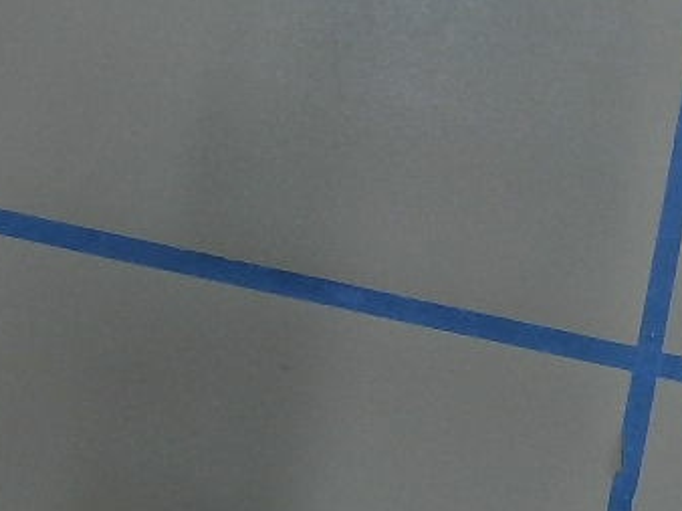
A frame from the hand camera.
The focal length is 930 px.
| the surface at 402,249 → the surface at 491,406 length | 7.1cm. |
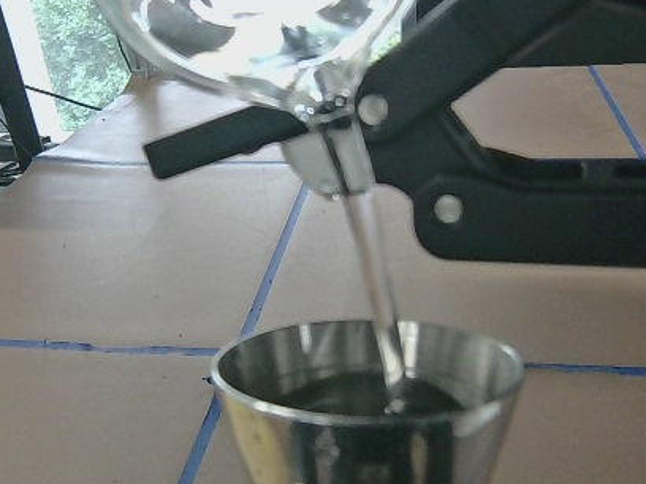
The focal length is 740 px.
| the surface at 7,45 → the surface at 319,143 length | 104.9cm. |
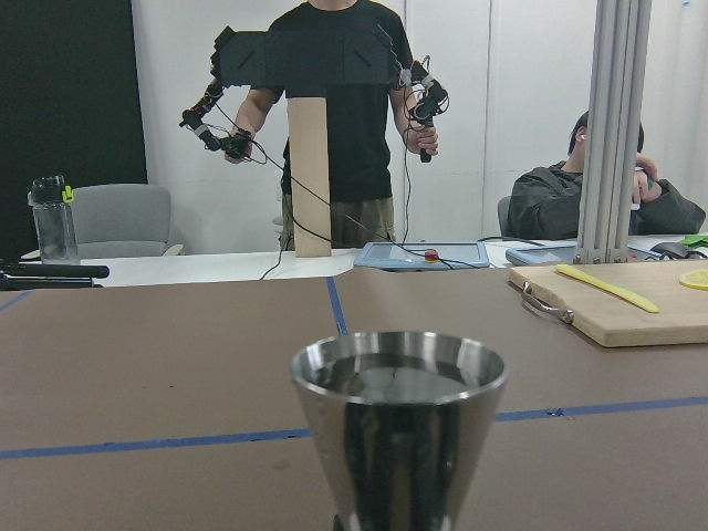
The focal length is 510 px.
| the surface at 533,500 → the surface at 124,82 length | 247.2cm. |
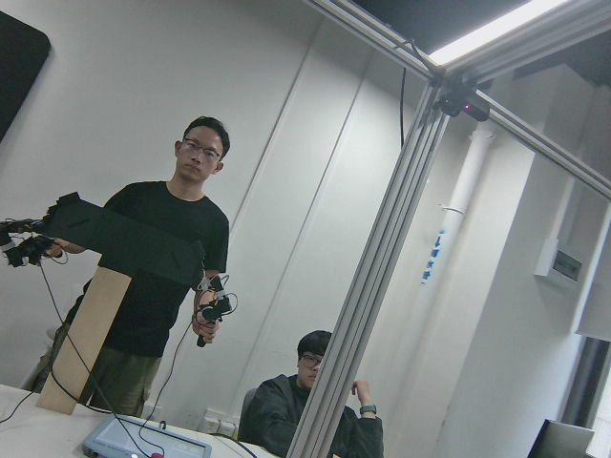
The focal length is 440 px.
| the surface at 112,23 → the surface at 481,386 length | 294.1cm. |
